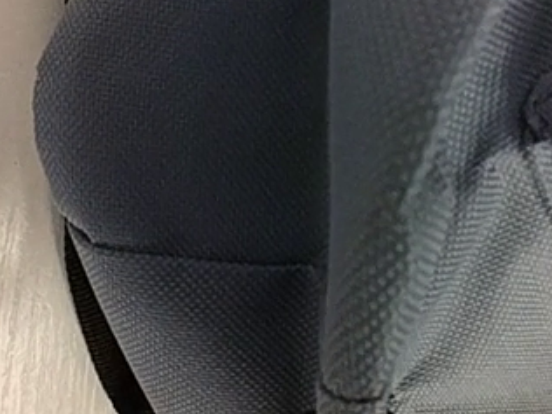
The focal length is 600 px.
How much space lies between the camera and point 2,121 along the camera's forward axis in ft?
0.409

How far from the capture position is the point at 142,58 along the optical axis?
0.324 ft

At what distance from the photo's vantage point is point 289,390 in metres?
0.096

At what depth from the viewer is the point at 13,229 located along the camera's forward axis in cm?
13.2

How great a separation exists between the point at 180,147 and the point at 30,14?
0.055m

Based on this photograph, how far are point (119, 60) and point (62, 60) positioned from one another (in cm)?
1.2

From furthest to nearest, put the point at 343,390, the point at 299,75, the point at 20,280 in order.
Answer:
the point at 20,280 > the point at 299,75 > the point at 343,390

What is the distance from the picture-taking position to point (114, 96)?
101 mm

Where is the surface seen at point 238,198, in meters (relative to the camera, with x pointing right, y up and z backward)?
(-0.006, 0.001, -0.102)

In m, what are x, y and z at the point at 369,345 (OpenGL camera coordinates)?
(0.011, -0.018, -0.074)

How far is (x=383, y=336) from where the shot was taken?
0.241 feet

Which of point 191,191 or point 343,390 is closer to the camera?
point 343,390

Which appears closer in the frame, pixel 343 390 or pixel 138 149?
pixel 343 390

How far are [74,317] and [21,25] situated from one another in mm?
72

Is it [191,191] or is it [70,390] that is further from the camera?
[70,390]

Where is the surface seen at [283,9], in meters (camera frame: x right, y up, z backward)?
(0.001, 0.032, -0.094)

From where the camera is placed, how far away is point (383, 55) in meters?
0.076

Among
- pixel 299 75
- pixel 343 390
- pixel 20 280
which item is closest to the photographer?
pixel 343 390

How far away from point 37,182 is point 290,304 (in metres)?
0.072

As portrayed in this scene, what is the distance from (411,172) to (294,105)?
0.031 m

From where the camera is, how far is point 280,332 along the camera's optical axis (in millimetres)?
97

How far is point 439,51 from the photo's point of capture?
73mm

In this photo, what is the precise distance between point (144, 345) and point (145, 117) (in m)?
0.042
